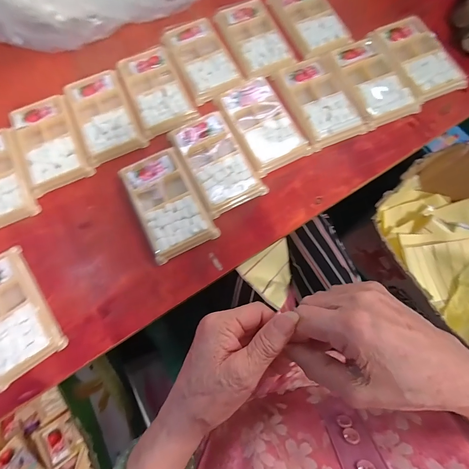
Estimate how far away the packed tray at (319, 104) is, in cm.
38.4
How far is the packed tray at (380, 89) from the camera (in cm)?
39.1
